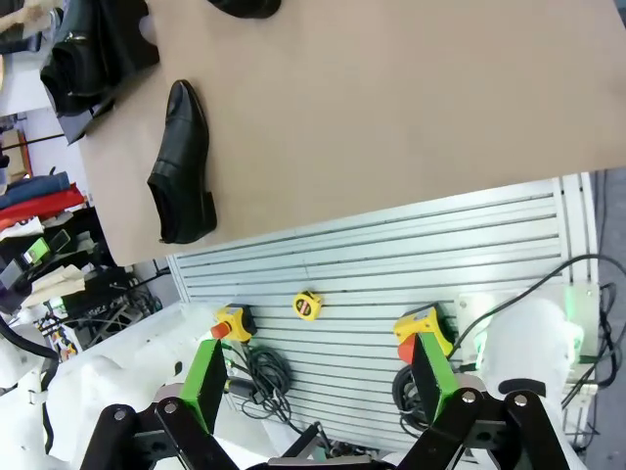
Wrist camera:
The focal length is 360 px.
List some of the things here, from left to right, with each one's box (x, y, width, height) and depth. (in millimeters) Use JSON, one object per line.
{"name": "blue folded cloth", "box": [0, 172, 70, 38], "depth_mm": 1346}
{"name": "red folded cloth", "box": [0, 184, 84, 45], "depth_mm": 1434}
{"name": "black leather shoe", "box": [52, 0, 56, 97], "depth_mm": 466}
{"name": "black leather shoe", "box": [148, 80, 69, 164], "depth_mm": 543}
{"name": "yellow tape measure", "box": [292, 291, 30, 30], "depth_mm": 726}

